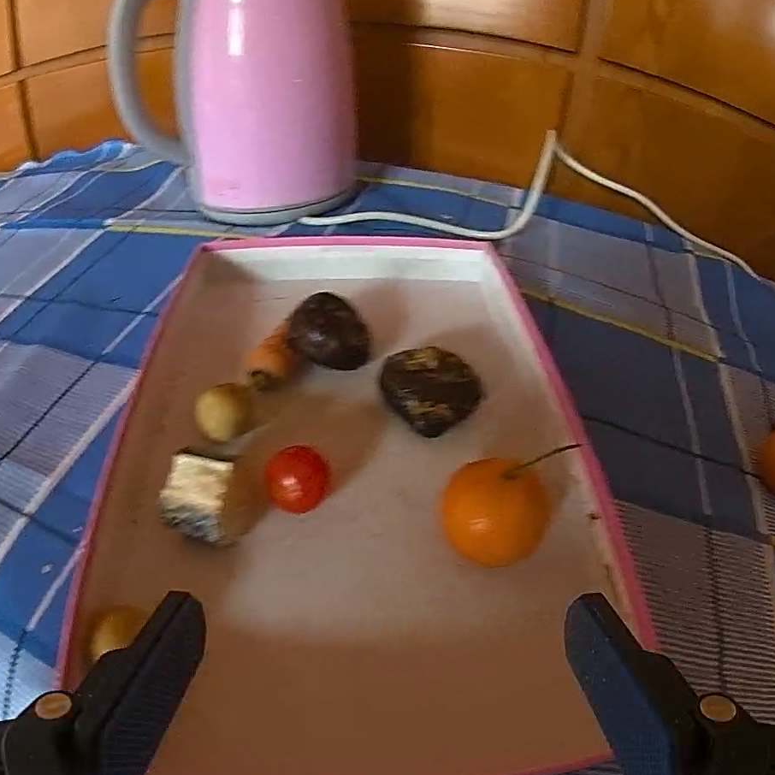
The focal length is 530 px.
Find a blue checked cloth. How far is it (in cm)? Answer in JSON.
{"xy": [0, 328], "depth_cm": 29.2}
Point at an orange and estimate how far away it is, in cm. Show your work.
Position in the image: (494, 517)
Opposite edges: (445, 486), (543, 535)
Span in the image = sqrt((543 - 445)^2 + (535 - 486)^2) = 110 px
Real span ≈ 3.9 cm
Depth = focal length * real span / span in the image = 530 * 3.9 / 110 = 18.8 cm
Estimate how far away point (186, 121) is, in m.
0.324
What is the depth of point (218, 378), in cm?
25.3
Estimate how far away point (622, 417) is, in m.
0.262
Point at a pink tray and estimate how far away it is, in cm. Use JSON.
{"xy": [370, 664], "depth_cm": 16.4}
